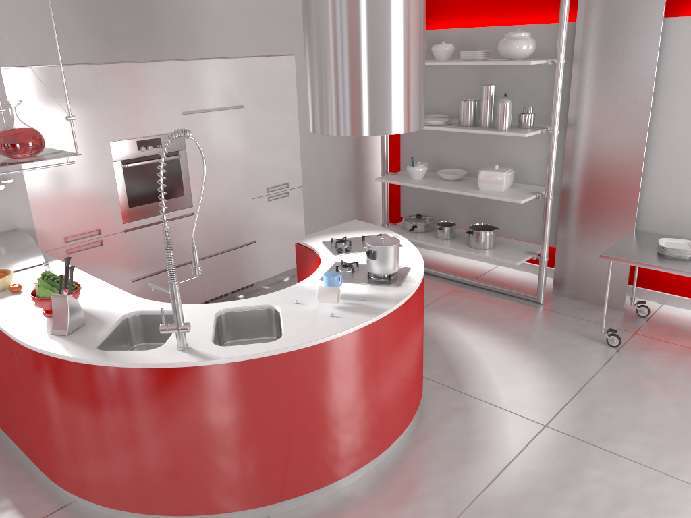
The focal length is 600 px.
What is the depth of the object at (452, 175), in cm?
537.6
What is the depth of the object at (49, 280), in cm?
336.1
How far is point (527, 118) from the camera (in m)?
4.648
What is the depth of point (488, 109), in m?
4.705
